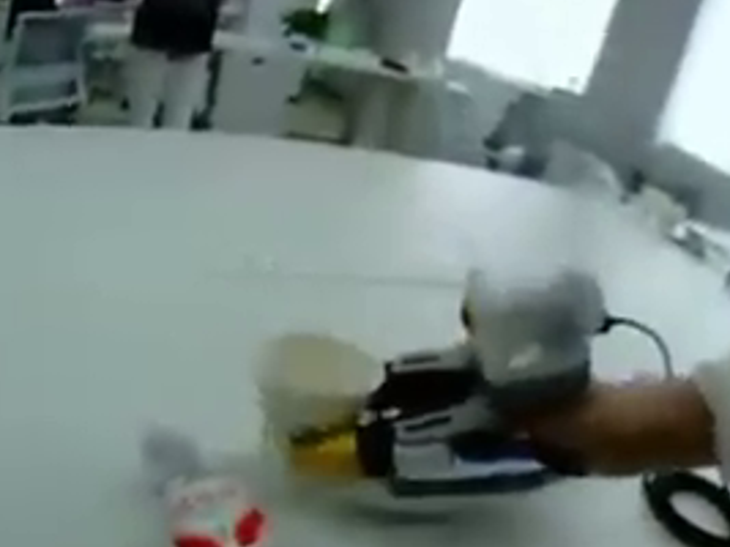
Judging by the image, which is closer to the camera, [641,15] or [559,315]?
[559,315]

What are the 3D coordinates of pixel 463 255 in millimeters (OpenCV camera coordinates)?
(139, -26, 816)

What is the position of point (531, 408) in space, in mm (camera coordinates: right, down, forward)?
(95, 76, 315)

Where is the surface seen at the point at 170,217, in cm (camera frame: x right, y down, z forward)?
(-24.3, -7.5, 70.2)

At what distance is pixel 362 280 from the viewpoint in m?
0.660

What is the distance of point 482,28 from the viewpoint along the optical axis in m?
4.080

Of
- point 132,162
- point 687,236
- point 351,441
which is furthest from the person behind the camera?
point 687,236

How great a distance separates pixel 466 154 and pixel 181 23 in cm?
164.6

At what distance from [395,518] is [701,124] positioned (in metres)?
2.855

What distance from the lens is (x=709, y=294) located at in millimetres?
1031

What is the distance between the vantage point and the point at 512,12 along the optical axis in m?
3.795

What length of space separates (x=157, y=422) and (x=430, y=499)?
0.651 ft

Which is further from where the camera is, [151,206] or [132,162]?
[132,162]

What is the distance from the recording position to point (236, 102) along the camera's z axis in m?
3.087

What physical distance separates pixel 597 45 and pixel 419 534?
11.232 feet

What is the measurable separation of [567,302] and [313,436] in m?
0.165

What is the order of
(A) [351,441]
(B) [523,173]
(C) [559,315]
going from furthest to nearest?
1. (B) [523,173]
2. (A) [351,441]
3. (C) [559,315]

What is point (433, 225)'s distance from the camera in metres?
0.899

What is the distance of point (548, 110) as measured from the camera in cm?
263.4

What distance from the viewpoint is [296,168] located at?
101.2 centimetres

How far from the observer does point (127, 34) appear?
2.874 m

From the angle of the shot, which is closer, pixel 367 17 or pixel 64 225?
pixel 64 225

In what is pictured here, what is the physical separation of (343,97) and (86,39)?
2227mm
